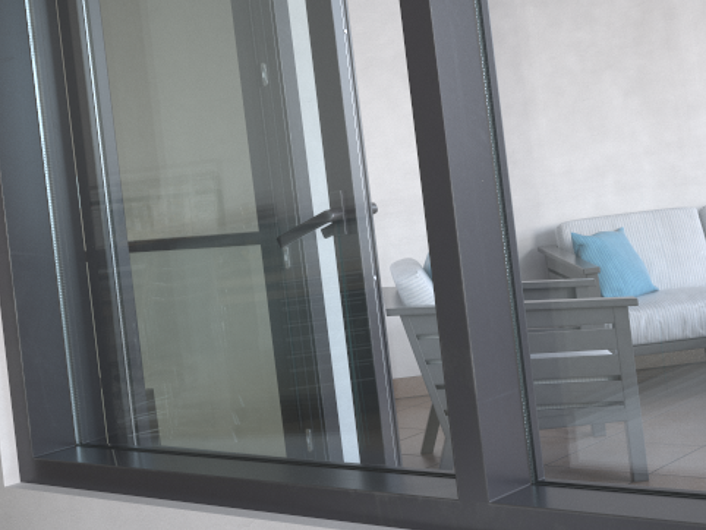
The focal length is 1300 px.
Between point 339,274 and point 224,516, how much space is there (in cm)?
50

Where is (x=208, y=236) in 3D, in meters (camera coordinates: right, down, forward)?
(-0.29, -0.06, 2.64)

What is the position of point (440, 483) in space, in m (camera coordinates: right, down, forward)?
(0.15, 0.37, 2.28)

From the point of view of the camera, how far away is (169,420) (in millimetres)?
2785

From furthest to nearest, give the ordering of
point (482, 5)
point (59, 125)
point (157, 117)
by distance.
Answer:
point (59, 125) > point (157, 117) > point (482, 5)

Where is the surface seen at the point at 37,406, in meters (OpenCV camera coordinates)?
(-0.72, 0.32, 2.93)

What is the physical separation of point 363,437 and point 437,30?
789mm

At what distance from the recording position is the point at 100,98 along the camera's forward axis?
2.81 metres

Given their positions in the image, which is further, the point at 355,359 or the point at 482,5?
the point at 355,359

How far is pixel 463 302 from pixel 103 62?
3.67 feet

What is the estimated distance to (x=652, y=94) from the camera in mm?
1983

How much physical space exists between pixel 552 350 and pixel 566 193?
258 millimetres

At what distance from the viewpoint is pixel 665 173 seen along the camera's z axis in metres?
1.99

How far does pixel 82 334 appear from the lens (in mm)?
2946

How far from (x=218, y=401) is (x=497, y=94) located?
922mm

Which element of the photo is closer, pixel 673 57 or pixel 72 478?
pixel 673 57

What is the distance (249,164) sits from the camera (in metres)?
2.54

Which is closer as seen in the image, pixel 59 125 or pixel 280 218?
pixel 280 218

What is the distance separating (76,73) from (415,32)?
3.44 ft

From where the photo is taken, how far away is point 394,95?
7.52ft

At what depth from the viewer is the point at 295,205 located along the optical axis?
2.48m

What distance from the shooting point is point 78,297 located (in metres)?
2.94

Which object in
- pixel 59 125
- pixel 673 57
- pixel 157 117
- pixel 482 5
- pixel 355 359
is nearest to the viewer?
pixel 673 57
